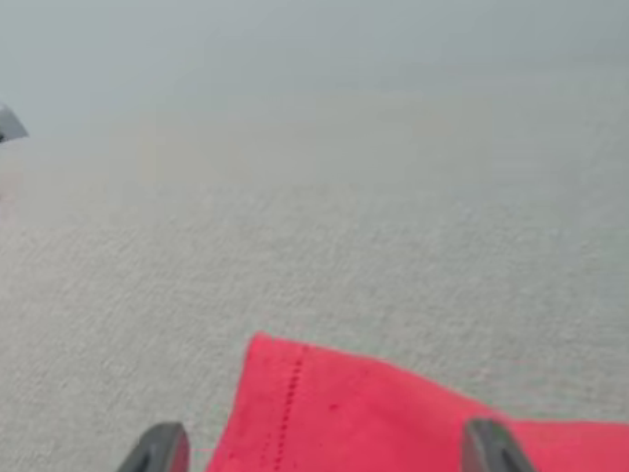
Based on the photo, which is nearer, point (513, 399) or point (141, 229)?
point (513, 399)

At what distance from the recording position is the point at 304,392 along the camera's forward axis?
195mm

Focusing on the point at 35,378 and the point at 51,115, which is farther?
the point at 51,115

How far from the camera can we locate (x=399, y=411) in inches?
7.14

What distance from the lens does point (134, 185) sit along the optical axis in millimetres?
430

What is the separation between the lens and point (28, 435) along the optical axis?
28.3 cm

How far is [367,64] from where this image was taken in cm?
78.2

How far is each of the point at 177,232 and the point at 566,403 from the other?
8.79 inches

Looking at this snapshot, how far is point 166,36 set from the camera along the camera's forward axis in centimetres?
85.8

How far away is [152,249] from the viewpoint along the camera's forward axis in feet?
1.18

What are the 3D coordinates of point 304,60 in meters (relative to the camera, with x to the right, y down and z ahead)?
(-0.012, -0.195, 0.807)

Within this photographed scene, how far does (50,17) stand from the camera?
0.90 metres

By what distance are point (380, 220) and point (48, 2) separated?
72.6 centimetres

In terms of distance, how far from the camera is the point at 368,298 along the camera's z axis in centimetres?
27.4

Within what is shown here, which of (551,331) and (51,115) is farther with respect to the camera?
(51,115)

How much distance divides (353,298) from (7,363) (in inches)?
6.94

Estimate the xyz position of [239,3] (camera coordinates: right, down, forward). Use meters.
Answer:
(-0.083, -0.250, 0.789)

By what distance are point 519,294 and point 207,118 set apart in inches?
11.49

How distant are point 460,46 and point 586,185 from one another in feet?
1.55

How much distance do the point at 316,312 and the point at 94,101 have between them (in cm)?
79.2

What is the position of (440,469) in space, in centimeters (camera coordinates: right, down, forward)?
(3.2, 6.0, 16.9)

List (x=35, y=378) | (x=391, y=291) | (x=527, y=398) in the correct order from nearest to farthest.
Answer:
(x=527, y=398) < (x=391, y=291) < (x=35, y=378)

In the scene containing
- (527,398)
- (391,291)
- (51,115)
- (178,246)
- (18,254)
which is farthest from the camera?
(51,115)
